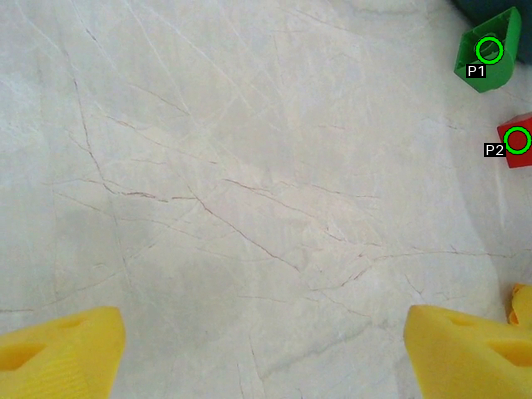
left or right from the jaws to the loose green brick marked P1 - right
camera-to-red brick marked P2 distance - 221 millimeters
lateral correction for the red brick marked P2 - right
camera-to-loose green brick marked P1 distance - 199 millimeters
